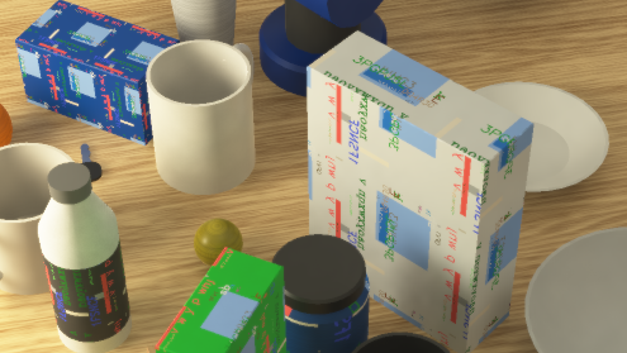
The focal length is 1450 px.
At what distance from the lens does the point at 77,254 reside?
3.399ft

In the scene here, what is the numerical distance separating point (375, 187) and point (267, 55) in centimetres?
29.8

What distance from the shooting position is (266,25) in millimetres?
1351

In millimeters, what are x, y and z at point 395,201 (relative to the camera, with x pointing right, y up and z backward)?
(60, -18, -1059)

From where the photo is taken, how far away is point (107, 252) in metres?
1.05

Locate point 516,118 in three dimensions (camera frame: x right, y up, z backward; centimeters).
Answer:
(13.9, 4.0, -100.2)

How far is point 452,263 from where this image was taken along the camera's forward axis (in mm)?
1052

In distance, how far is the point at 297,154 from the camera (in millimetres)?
1275

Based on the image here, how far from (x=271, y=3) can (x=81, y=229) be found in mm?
471

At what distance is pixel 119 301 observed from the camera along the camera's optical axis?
43.01 inches

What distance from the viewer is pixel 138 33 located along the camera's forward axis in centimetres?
128.3

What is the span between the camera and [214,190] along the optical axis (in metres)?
1.24
